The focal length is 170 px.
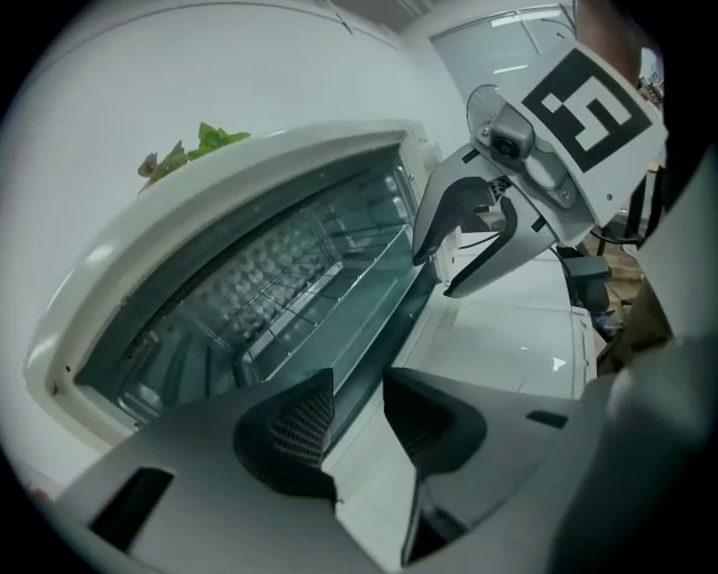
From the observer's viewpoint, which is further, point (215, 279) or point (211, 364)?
point (215, 279)

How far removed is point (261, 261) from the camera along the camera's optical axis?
29.7cm

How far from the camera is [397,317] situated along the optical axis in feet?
0.858

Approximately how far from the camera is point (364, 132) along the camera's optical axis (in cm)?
10.5

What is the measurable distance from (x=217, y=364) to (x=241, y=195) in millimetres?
243

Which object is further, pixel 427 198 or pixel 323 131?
pixel 427 198

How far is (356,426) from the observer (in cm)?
15.6

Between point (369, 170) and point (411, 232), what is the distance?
0.341 ft

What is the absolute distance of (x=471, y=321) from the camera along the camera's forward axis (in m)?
0.214

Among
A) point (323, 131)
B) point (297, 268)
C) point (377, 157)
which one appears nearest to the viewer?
point (323, 131)

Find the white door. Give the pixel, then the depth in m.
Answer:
[505,336], 0.174 m

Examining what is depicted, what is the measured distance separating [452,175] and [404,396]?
0.154 metres

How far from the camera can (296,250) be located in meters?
0.343

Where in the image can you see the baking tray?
[376, 293]

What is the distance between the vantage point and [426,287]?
271mm

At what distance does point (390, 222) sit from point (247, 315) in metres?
0.303

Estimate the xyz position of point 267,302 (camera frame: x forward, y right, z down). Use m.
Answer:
(0.312, -0.177, 0.028)

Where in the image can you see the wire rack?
[287,293]

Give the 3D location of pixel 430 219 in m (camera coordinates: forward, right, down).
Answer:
(0.132, 0.063, -0.059)

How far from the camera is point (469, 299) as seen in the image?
24.1 centimetres
